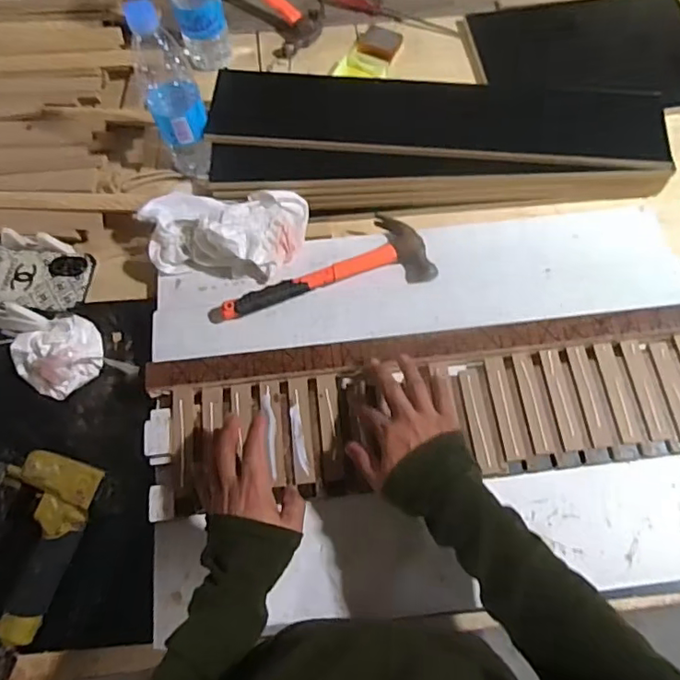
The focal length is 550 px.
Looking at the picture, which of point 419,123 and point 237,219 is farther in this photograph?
point 419,123

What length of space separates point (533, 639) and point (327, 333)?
14.18 inches

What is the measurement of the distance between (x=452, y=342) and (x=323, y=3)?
0.585m

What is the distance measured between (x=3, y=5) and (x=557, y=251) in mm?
850

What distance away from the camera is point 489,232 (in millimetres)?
684

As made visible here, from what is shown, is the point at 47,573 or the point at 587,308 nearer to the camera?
the point at 47,573

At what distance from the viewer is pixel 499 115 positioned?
774mm

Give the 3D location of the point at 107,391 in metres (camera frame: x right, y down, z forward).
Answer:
(-0.266, 0.059, 0.640)

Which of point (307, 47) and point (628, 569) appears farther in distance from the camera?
point (307, 47)

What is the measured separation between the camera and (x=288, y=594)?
1.759 ft

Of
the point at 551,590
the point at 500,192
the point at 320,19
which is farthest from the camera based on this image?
the point at 320,19

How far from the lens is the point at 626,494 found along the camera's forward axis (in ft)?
1.855

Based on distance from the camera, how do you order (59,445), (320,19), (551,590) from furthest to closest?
(320,19) > (59,445) > (551,590)

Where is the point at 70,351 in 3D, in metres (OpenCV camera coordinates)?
(-0.299, 0.013, 0.621)

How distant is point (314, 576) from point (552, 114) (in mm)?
670

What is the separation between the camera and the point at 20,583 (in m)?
0.544

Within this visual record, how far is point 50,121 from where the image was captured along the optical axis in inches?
29.86

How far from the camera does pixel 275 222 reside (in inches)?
26.17

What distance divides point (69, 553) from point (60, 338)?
0.233 metres

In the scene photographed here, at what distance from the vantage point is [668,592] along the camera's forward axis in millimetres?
543

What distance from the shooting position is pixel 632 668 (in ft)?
1.119

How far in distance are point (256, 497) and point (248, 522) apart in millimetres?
22

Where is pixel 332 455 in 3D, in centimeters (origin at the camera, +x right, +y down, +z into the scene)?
(-0.7, 11.9, 56.8)
